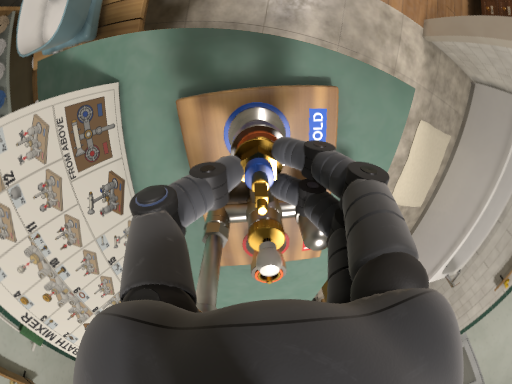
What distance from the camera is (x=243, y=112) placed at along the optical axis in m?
0.21

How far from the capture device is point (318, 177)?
0.375 feet

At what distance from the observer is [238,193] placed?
26.8 centimetres

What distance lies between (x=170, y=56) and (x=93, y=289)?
0.38m

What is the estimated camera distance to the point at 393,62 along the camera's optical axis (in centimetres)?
81.3

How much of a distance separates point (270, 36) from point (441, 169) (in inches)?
74.37

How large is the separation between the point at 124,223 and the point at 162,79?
0.23m

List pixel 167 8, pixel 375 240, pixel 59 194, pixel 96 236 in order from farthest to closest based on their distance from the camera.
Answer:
pixel 167 8, pixel 96 236, pixel 59 194, pixel 375 240

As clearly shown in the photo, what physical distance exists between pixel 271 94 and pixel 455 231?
1815mm

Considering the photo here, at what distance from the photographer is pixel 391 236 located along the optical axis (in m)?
0.05

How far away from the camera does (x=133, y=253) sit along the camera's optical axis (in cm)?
6.1

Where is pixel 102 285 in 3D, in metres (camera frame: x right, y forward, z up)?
(-0.270, 0.252, -0.165)

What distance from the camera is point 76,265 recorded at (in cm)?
20.2

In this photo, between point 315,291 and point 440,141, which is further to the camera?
point 440,141

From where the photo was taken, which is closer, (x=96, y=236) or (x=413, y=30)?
(x=96, y=236)

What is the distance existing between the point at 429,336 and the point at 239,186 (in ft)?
0.82

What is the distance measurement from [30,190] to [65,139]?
7.7cm

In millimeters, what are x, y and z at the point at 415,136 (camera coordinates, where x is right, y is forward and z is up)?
(1116, 1052, 388)

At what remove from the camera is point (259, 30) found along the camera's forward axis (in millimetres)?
766

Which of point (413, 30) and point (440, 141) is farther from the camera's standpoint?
point (440, 141)

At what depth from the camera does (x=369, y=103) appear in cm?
22.7

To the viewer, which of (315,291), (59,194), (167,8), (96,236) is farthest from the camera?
(167,8)

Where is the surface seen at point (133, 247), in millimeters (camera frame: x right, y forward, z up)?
(-46, 64, -21)
